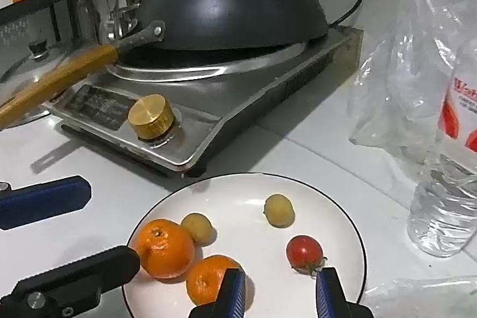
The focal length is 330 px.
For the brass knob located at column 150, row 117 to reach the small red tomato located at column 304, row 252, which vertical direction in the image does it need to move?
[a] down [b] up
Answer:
[a]
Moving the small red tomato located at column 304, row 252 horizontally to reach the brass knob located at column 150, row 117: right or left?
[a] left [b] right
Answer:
[a]
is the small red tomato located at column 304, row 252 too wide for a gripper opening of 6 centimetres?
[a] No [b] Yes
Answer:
[a]
